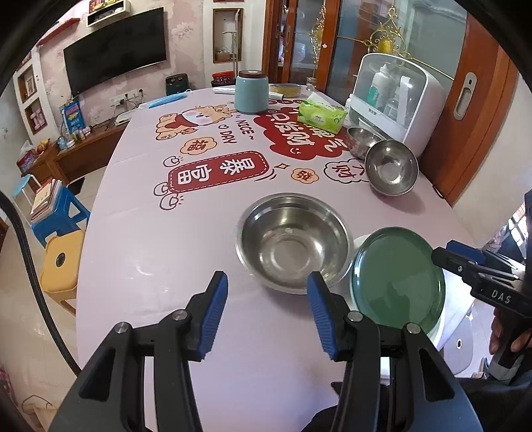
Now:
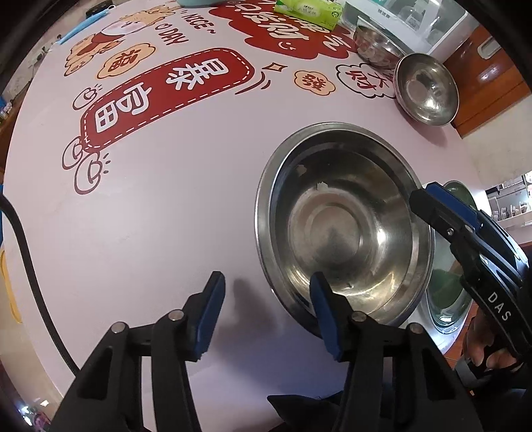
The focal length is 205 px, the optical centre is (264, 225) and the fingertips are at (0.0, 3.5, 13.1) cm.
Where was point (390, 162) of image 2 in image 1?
[330, 218]
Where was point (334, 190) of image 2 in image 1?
[296, 233]
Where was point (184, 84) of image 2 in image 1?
[229, 171]
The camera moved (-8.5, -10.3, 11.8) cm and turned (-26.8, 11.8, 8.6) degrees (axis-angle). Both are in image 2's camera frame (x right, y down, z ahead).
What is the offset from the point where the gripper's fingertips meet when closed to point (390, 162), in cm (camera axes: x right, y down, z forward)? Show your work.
Match in image 1: (330, 218)
Lens distortion: too large to triangulate
Depth by eye ~ 14.2 cm
Right of the camera ~ 10.5 cm
Down from the camera ~ -5.3 cm
Offset = (right, down, depth) - fingertips = (10.5, -5.3, 14.2) - (0.0, 3.5, 13.1) = (10.5, -8.8, 1.1) cm
If I closed now, would that point be between the fingertips? no
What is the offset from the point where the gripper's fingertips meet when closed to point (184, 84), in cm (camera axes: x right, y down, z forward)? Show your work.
Match in image 1: (229, 171)
Lens distortion: too large to triangulate
Depth by eye ~ 16.6 cm
Right of the camera ~ -8.5 cm
Down from the camera ~ -14.9 cm
Offset = (right, down, depth) - fingertips = (-8.5, -14.9, 16.6) - (0.0, 3.5, 13.1) = (-8.5, -18.4, 3.5) cm
If I closed now, would that point be between the fingertips? no
